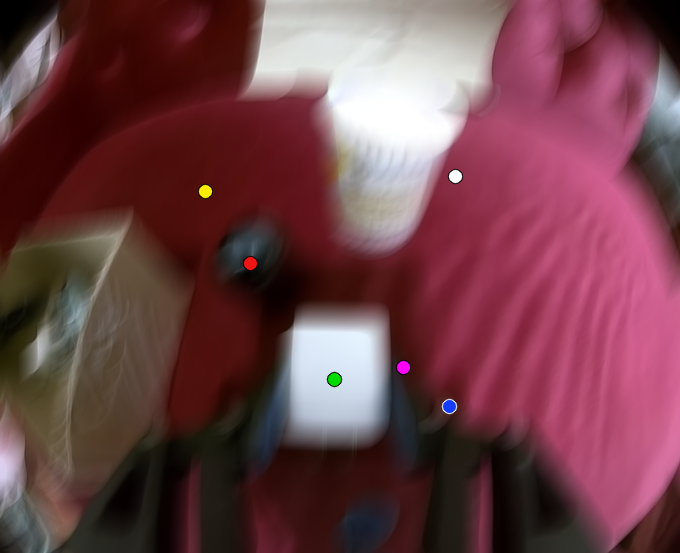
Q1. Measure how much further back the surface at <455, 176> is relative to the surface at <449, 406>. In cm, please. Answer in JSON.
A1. {"answer_cm": 6.7}

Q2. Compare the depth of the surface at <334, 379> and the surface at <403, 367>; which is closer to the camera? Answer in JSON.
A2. {"answer": "surface at <334, 379>"}

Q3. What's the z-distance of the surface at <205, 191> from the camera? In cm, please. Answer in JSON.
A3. {"answer_cm": 18.1}

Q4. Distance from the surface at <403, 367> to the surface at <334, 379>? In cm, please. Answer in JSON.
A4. {"answer_cm": 4.3}

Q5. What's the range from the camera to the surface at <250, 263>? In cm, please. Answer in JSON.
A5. {"answer_cm": 11.2}

